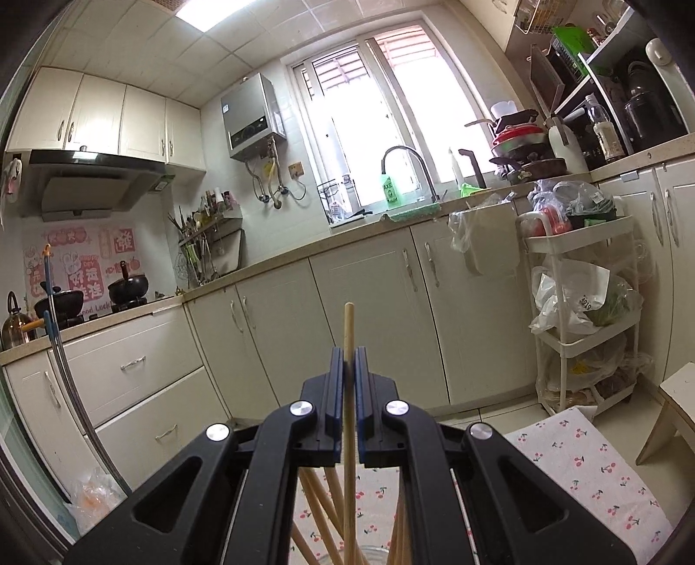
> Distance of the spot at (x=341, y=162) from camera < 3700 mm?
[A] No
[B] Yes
[B]
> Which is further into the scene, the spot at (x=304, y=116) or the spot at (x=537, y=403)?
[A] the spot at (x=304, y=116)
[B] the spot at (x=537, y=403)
[A]
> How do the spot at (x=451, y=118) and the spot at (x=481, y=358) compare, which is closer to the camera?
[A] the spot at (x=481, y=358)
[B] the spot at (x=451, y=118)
[A]
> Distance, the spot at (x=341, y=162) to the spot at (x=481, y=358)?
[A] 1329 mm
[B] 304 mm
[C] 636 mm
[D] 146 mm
[A]
